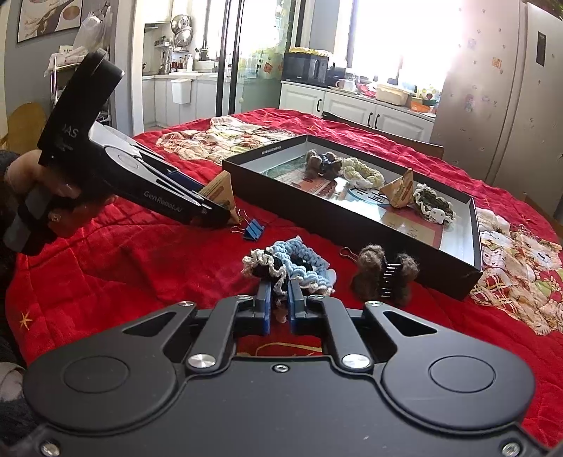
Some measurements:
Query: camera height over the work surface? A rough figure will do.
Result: Approx. 159 mm
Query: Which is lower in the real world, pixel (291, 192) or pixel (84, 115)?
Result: Pixel (291, 192)
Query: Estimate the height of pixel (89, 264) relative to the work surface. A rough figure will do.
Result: Approx. 0 mm
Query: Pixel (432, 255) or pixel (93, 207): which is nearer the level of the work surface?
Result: Pixel (432, 255)
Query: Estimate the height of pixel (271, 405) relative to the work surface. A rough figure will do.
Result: Approx. 105 mm
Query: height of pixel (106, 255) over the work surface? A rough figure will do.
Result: Approx. 0 mm
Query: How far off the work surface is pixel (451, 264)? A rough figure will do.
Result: Approx. 33 mm
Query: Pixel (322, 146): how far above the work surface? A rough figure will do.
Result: Approx. 22 mm
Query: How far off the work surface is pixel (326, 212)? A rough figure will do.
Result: Approx. 27 mm
